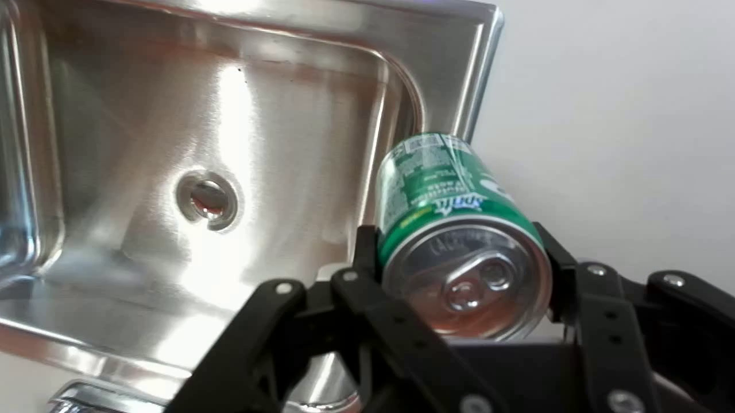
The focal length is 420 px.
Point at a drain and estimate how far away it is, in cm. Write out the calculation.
Pixel: (205, 194)
Edge pixels: (178, 187), (235, 211)
Apparent size = sqrt((235 - 178)^2 + (211 - 187)^2) = 62 px
True size ≈ 6.4 cm
Distance from the camera = focal length * true size / apparent size = 420 * 6.4 / 62 = 43.4 cm
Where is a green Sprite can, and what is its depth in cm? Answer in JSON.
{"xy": [463, 258], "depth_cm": 13.4}
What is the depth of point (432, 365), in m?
0.080
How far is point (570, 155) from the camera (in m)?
0.269
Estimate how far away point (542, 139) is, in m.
0.269
